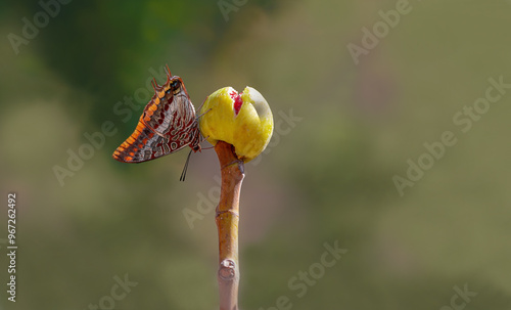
* **object width the yellow fig fruit:** 1.5 in.
* **the butterfly span across:** 1.6 in.
